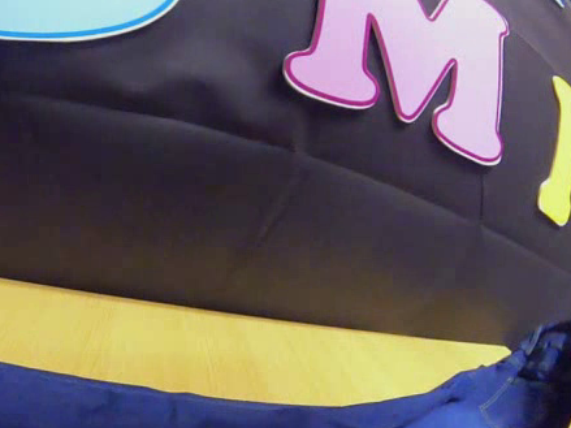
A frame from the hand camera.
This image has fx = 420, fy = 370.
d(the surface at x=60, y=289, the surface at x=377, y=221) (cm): 45
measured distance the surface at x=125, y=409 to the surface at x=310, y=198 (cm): 33
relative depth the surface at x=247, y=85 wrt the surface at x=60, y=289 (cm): -9
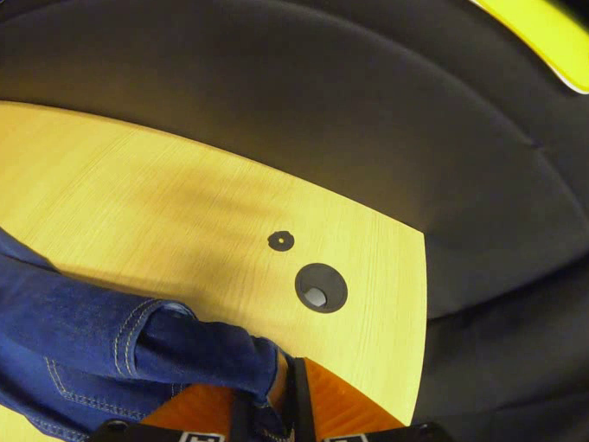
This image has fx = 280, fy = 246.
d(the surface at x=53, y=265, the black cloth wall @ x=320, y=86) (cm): 32
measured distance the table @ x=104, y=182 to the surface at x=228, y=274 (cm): 20
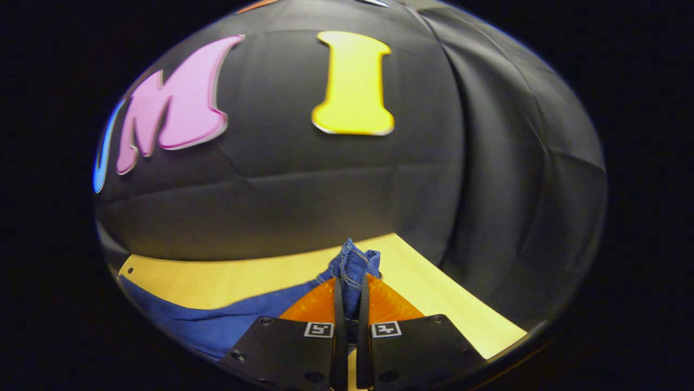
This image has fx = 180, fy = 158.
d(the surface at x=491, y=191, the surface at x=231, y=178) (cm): 64
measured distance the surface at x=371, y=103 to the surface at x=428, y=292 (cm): 43
